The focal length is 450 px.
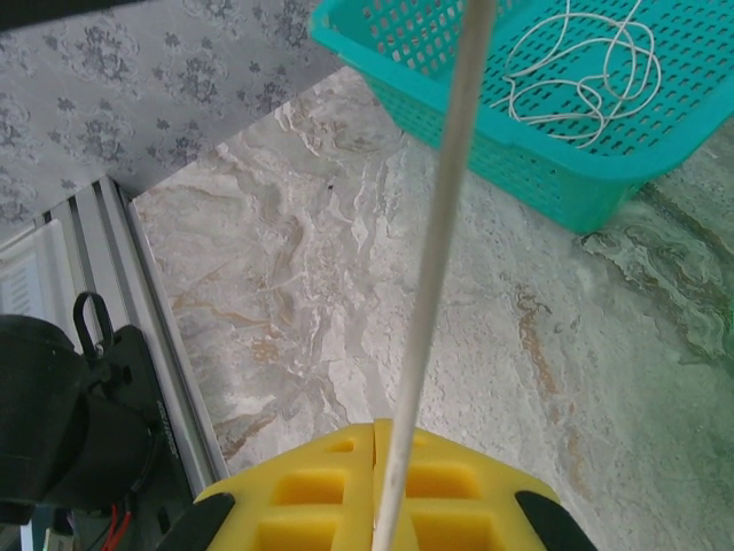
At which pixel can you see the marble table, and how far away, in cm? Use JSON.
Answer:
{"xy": [345, 230], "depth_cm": 34.7}

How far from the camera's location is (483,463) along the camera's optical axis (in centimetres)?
7.2

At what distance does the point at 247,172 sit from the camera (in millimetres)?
413

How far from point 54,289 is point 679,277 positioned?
49.1 centimetres

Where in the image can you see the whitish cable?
[442, 230]

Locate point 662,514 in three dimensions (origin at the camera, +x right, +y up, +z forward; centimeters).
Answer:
(13.8, -11.2, 20.9)

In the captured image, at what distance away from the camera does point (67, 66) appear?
15.50 inches

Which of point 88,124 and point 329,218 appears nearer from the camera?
point 329,218

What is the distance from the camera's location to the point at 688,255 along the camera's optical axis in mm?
266

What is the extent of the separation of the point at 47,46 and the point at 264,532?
0.470 metres

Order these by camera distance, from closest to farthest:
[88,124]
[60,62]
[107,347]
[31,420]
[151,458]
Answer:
[31,420] < [151,458] < [107,347] < [60,62] < [88,124]

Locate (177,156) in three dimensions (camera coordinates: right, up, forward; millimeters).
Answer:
(-217, 135, 505)

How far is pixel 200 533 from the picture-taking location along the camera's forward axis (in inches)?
2.19

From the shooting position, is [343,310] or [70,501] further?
[343,310]

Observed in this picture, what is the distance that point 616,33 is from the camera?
1.209 feet

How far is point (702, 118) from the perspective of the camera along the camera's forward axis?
18.7cm

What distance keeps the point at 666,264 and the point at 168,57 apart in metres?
0.457

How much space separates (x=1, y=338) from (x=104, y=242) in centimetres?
24.6

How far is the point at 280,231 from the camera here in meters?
0.365
